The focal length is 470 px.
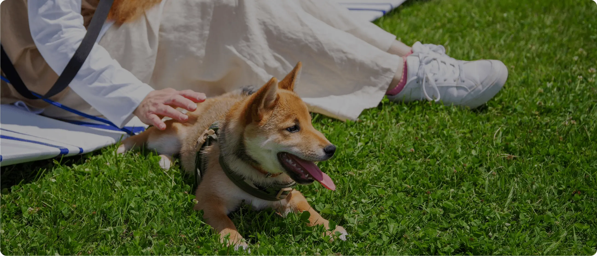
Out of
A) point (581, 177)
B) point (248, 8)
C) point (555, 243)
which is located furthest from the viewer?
point (248, 8)

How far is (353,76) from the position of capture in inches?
167

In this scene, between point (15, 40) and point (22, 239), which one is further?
point (15, 40)

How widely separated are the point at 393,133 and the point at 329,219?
1289 mm

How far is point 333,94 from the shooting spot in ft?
14.1

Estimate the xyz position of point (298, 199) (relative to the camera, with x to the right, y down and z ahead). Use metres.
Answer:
(0.00, 0.47, 3.07)

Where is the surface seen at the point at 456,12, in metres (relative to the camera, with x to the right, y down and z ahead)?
(2.34, -1.71, 6.92)

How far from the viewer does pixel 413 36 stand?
19.4 feet

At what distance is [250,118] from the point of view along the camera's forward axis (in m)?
2.79

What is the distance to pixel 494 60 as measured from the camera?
4.40 m

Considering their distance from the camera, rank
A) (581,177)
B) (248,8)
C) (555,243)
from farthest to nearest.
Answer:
1. (248,8)
2. (581,177)
3. (555,243)

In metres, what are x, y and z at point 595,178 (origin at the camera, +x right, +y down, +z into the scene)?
(2.11, 0.36, 3.31)

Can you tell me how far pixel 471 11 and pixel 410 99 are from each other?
3.26 meters

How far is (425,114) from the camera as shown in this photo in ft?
14.2

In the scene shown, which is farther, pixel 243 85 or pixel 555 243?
pixel 243 85

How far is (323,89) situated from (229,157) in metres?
1.60

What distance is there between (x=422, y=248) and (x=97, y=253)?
6.09 ft

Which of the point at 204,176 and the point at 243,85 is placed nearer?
the point at 204,176

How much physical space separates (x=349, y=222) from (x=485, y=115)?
2.09 meters

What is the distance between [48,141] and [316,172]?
209 cm

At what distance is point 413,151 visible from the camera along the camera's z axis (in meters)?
3.74

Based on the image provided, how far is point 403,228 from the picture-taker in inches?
112

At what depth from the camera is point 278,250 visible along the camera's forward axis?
264 centimetres
